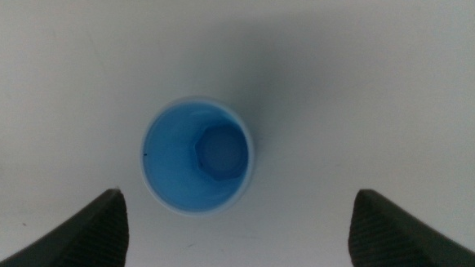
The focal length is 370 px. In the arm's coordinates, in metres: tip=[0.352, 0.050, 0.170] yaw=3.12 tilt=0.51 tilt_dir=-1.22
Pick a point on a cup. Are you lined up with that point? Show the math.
Cup: at (197, 144)
Going straight down, the gripper lands at: (270, 190)
Offset right in the image ≈ -0.057 m
Offset up in the image ≈ 0.035 m
Image right, in the arm's axes = (cos(yaw), sin(yaw)) = (cos(3.12), sin(3.12)) = (-1.000, 0.022)
Image up, in the arm's axes = (-sin(yaw), cos(yaw)) = (-0.022, -1.000)
Move = offset right · image right + offset up · image up = -0.057 · (-1.000, 0.022) + 0.035 · (-0.022, -1.000) = (0.056, -0.036) m
Target = tip + move = (0.352, 0.050) + (0.056, -0.036) = (0.408, 0.014) m
Distance to move = √(0.056² + (-0.036)²) = 0.067 m
Lined up (within 0.02 m)? 0.067 ≥ 0.02, so no
